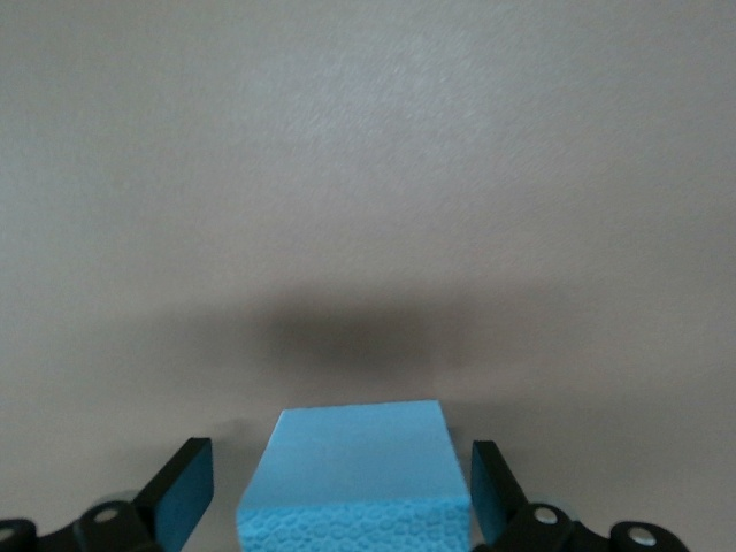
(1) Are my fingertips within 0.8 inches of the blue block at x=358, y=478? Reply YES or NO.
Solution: NO
